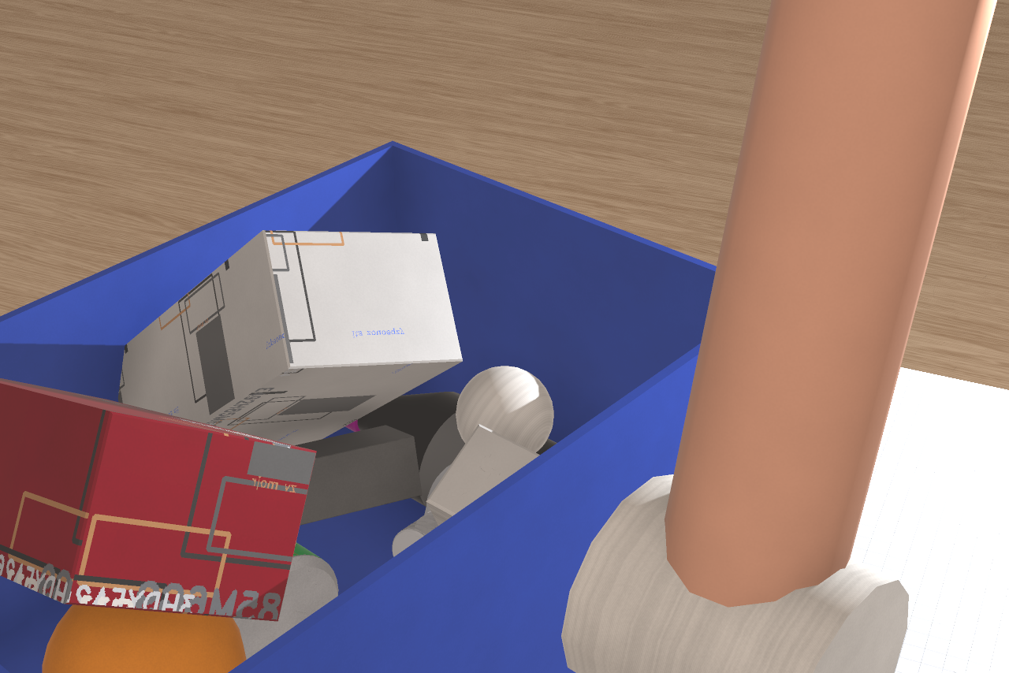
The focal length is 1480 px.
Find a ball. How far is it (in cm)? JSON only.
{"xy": [507, 407], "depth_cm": 67.8}
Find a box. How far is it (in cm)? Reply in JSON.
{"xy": [299, 335], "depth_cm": 60.9}
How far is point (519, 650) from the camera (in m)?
0.617
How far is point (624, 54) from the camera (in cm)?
310.0
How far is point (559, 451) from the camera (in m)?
0.586
